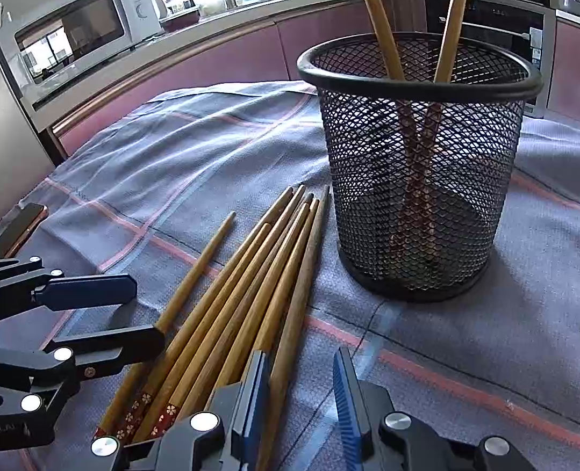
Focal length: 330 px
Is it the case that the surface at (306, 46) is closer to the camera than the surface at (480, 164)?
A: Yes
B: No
B
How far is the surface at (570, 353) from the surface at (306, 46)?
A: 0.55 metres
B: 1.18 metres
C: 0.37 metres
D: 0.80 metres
B
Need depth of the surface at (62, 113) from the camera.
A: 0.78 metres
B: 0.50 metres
B
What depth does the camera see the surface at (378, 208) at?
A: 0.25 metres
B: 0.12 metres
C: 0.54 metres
B
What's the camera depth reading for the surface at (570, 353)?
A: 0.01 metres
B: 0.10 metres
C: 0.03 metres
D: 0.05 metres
B
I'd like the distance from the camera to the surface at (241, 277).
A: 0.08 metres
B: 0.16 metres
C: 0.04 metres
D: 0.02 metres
B
